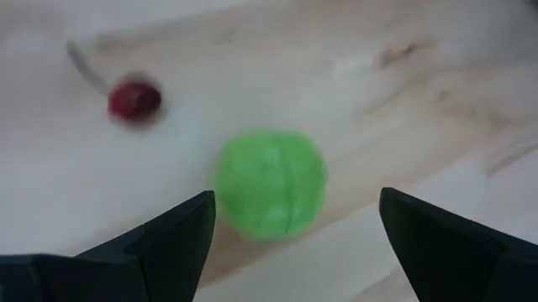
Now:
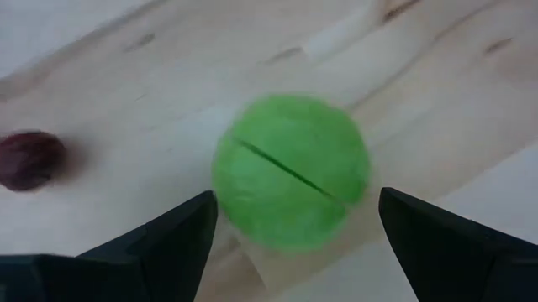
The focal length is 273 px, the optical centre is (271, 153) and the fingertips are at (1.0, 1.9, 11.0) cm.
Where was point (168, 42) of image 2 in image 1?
[240, 41]
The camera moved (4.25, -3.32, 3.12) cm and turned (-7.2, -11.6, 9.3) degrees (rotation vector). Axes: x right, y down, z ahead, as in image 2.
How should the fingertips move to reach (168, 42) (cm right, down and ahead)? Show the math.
In image 1: (240, 41)
Lens distortion: small
Corrected for the turn = (240, 41) rotated by (7.2, 11.6, -9.3) degrees = (274, 2)
Shift in x = 274 - 168 = 106 px
Pixels from centre = 274 - 271 = 3 px
Depth = (focal length * move right - pixels from centre * move ahead) / shift = (273 * 4.25 - 3 * 3.12) / 106 = (1160.25 - 9.36) / 106 = 1150.89 / 106 = 10.9 cm
Right of the camera = (x - centre x) * depth / focal length = (168 - 271) * 10.9 / 273 = -4.1 cm
Down from the camera = (y - centre y) * depth / focal length = (42 - 153) * 10.9 / 273 = -4.4 cm
Offset = (right, down, depth) - fingertips = (-4.1, -4.4, 10.9) - (1.0, 1.9, 11.0) = (-5.1, -6.3, -0.1) cm
Would closing now pinch that exact spot? no
